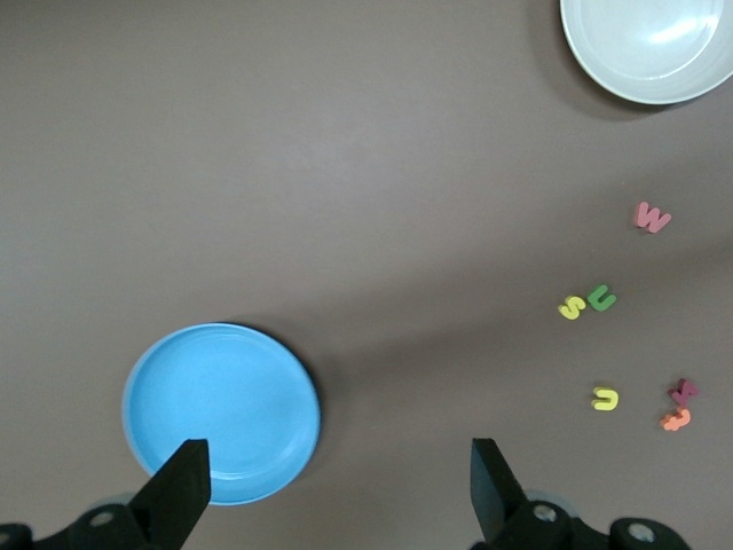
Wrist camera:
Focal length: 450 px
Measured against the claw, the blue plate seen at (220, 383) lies left.
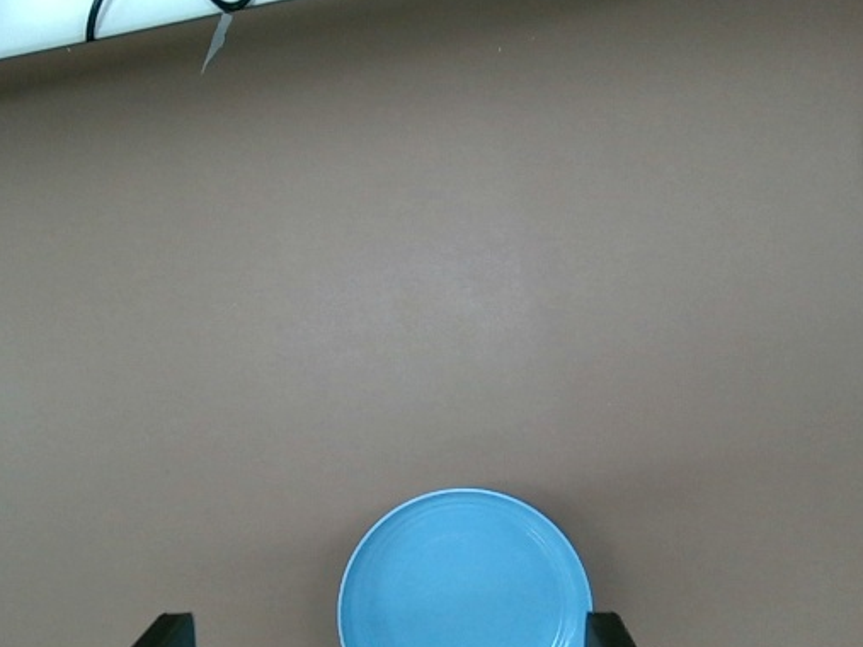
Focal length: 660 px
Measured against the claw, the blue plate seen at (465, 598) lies right.
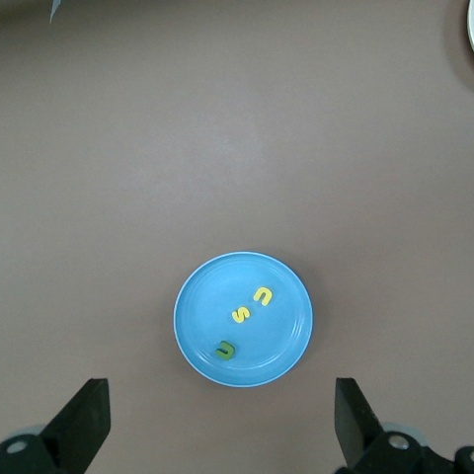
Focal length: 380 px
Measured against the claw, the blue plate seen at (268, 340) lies right.
